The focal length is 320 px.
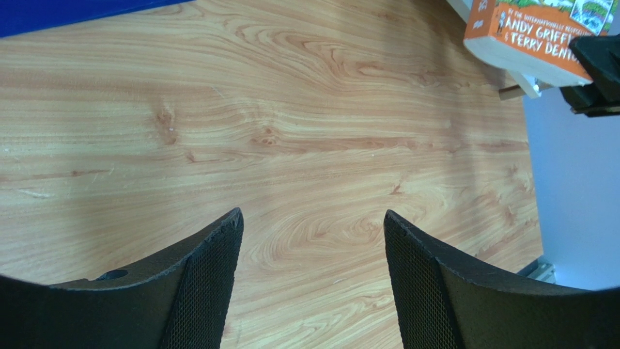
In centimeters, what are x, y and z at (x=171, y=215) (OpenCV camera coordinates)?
(-11.0, 3.0, 24.1)

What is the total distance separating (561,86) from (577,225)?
0.541 metres

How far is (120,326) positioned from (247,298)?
0.232 metres

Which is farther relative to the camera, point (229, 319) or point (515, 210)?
point (515, 210)

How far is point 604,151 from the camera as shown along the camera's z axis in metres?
0.639

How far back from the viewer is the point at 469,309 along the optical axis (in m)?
0.067

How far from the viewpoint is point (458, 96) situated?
537 millimetres

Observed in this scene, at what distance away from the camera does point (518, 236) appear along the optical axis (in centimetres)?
63.8

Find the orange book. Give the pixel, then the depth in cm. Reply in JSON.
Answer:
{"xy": [535, 29], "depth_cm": 29.2}

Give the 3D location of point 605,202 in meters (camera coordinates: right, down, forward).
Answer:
(0.609, 0.052, 0.651)

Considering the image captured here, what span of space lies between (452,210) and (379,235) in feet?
0.578

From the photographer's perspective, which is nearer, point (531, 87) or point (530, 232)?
point (531, 87)

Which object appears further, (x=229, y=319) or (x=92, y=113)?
(x=229, y=319)

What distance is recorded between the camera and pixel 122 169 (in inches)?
8.81

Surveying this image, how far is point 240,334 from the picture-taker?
0.266 meters

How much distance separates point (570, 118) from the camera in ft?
2.192

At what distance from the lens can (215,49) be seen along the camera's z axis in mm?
275

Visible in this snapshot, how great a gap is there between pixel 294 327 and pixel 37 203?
225mm
